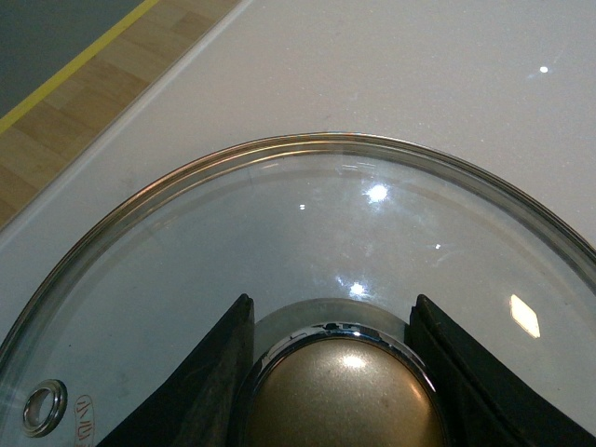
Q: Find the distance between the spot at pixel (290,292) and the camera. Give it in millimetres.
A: 159 mm
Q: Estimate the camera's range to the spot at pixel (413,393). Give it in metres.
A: 0.08 m
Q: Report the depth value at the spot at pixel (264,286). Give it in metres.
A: 0.16 m
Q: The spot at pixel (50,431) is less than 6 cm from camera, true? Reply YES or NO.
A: NO
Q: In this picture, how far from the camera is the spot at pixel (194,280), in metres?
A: 0.16 m
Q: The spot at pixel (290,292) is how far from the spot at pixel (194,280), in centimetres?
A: 4 cm
